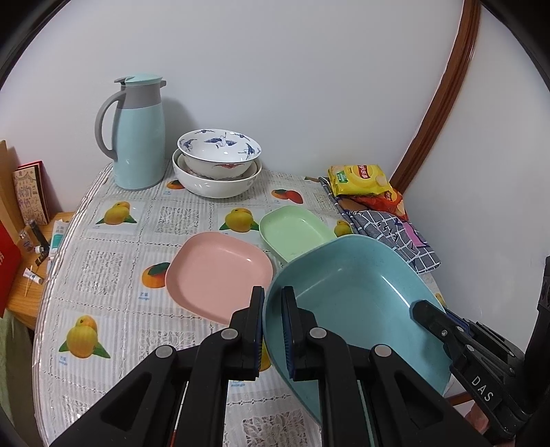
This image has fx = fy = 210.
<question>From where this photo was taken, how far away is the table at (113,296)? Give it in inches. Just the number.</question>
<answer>9.1</answer>
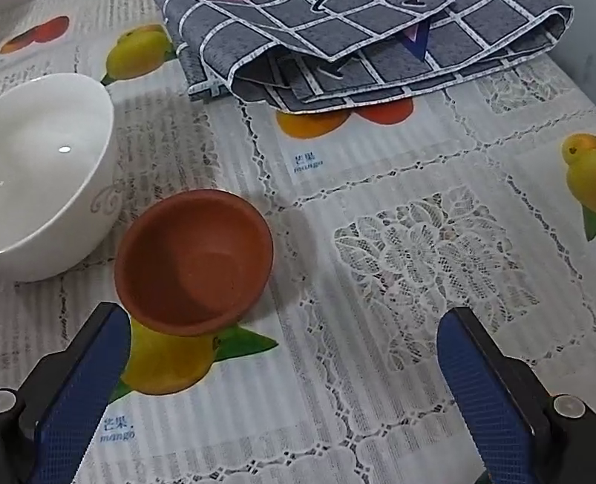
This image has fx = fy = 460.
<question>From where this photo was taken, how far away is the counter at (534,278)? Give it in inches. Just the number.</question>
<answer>7.6</answer>
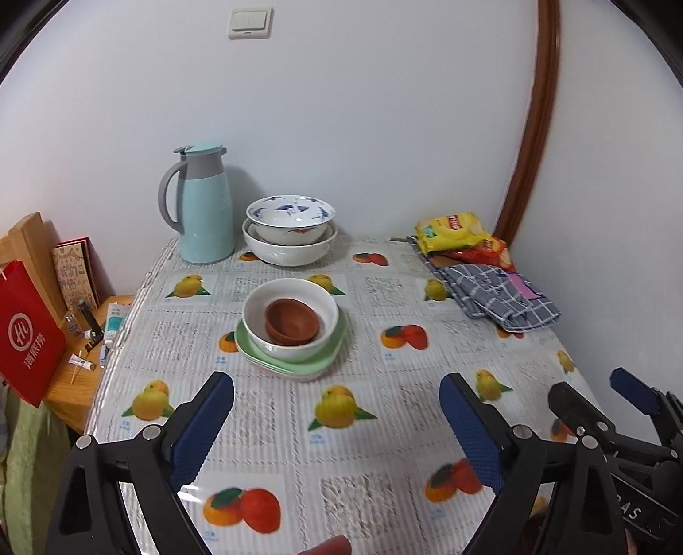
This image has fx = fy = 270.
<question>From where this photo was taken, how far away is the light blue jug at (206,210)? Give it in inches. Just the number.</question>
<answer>18.1</answer>
